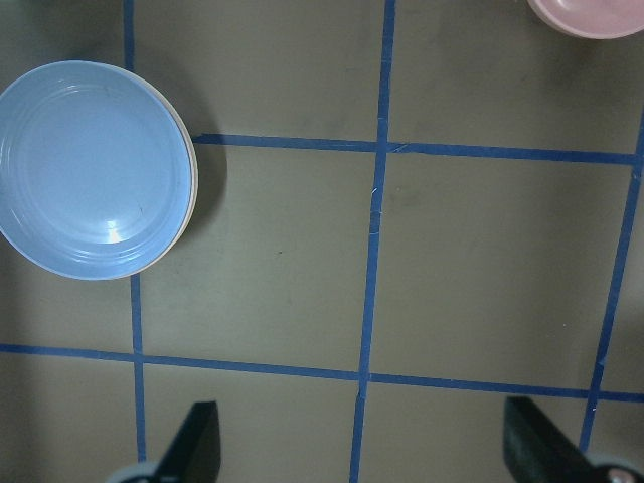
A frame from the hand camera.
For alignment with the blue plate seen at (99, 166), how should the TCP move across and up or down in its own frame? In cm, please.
Left by 23.7 centimeters; up by 9.8 centimeters.
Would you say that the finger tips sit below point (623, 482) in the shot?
No.
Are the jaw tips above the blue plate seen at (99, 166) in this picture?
No.
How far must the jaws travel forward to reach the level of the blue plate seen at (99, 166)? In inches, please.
12.5 inches.
